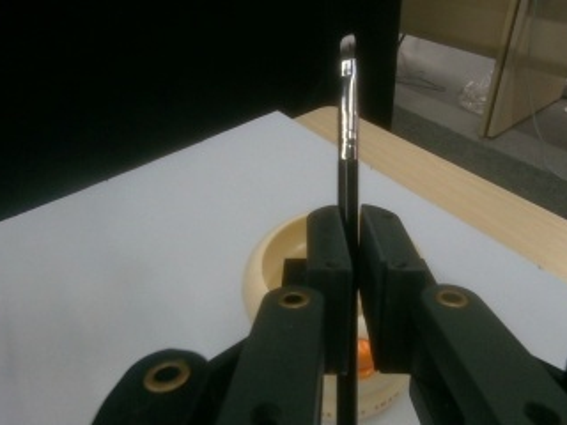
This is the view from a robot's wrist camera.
> Can you measure the thin black brush at (348, 133) to the spot at (521, 149)? I need it in mm.
1797 mm.
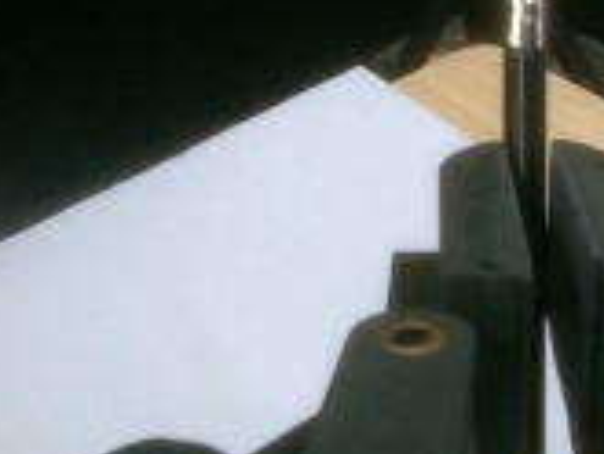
> Can you measure the spot at (371, 276) to the spot at (269, 287)? I need it in mm.
47 mm.
